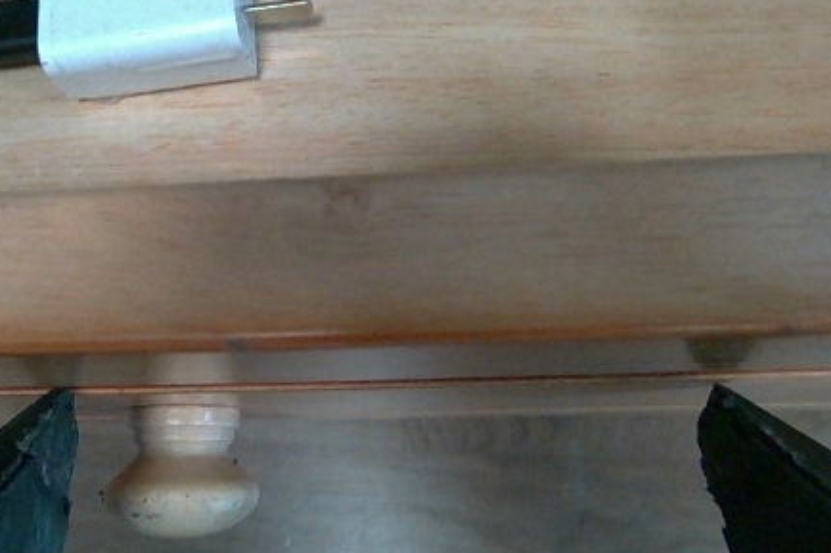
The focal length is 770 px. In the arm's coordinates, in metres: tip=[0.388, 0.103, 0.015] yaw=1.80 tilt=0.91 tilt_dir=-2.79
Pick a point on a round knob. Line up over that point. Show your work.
Round knob: at (182, 473)
Going straight down, the gripper lands at: (369, 402)
Offset right in the picture ≈ -0.024 m
Offset up in the picture ≈ -0.010 m
Picture right, in the arm's axes = (cos(yaw), sin(yaw)) = (cos(1.80), sin(1.80)) = (-0.227, 0.974)
Picture up, in the arm's axes = (-sin(yaw), cos(yaw)) = (-0.974, -0.227)
Move = offset right × picture right + offset up × picture up = -0.024 × (-0.227, 0.974) + (-0.010) × (-0.974, -0.227) = (0.015, -0.021) m
New position = tip + move = (0.388, 0.103) + (0.015, -0.021) = (0.403, 0.082) m
Length of the move = √(0.015² + (-0.021)²) = 0.026 m
Lined up before moving (within 0.02 m)? 0.026 ≥ 0.02, so no
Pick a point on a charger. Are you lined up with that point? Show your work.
Charger: at (144, 6)
Going straight down, the gripper lands at: (369, 402)
Offset right in the picture ≈ -0.042 m
Offset up in the picture ≈ 0.076 m
Picture right, in the arm's axes = (cos(yaw), sin(yaw)) = (cos(1.80), sin(1.80)) = (-0.227, 0.974)
Picture up, in the arm's axes = (-sin(yaw), cos(yaw)) = (-0.974, -0.227)
Move = offset right × picture right + offset up × picture up = -0.042 × (-0.227, 0.974) + 0.076 × (-0.974, -0.227) = (-0.064, -0.058) m
New position = tip + move = (0.388, 0.103) + (-0.064, -0.058) = (0.324, 0.045) m
Length of the move = √((-0.064)² + (-0.058)²) = 0.086 m
Lined up (within 0.02 m)? 0.086 ≥ 0.02, so no
